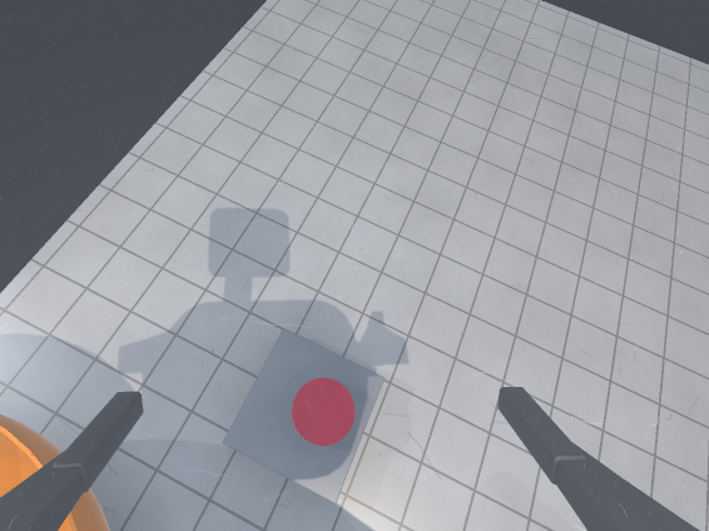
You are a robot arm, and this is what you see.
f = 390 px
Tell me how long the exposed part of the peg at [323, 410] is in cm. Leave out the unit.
1.2

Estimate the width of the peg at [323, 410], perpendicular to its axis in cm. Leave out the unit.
3.3

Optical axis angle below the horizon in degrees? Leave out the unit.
66

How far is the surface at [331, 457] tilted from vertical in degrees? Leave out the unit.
90

